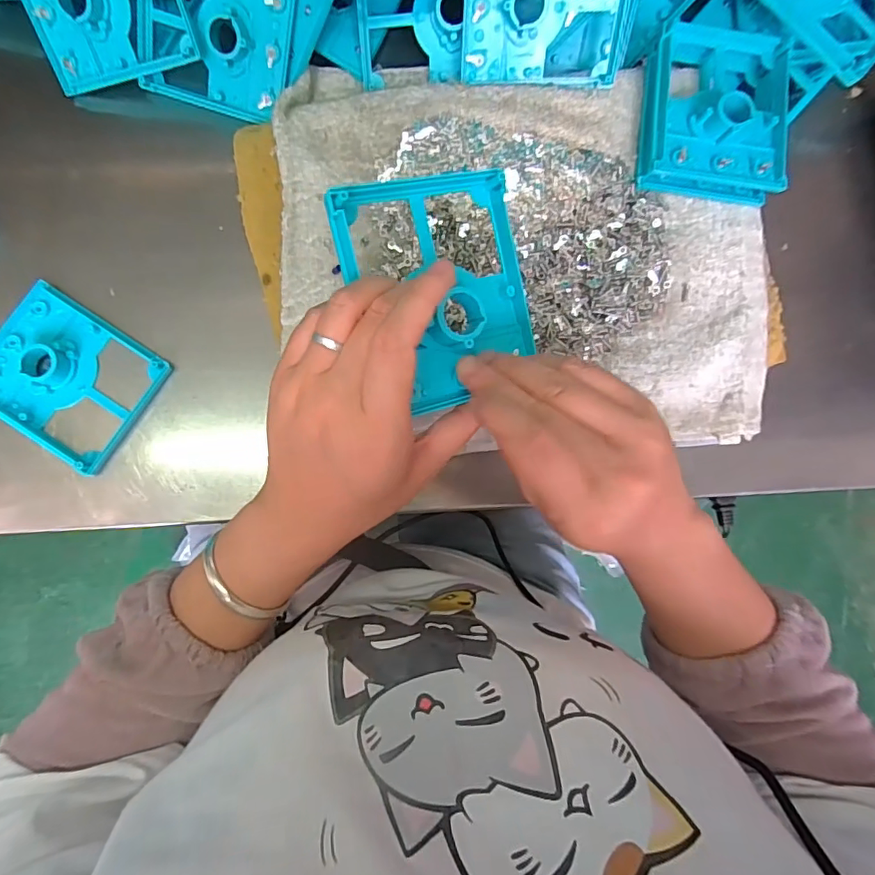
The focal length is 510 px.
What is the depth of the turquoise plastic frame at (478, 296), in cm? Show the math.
Edges: (410, 178), (451, 407)
Actual size ≈ 11.7 cm
Size in pixels = √((451 - 410)² + (407 - 178)²) = 233 px
Depth = focal length · actual size / size in pixels = 510 · 11.7 / 233 = 25.6 cm
